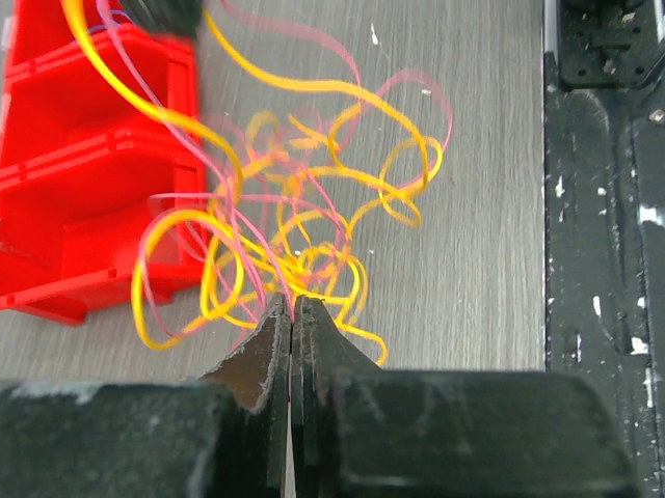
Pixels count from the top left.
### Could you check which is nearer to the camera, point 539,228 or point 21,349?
Looks like point 539,228.

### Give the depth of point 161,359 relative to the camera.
37.1 centimeters, roughly.

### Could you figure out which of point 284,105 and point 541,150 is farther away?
Point 284,105, I'd say.

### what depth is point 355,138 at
40.9 centimeters from the camera.

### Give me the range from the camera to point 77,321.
It's roughly 38.9 centimeters from the lens.

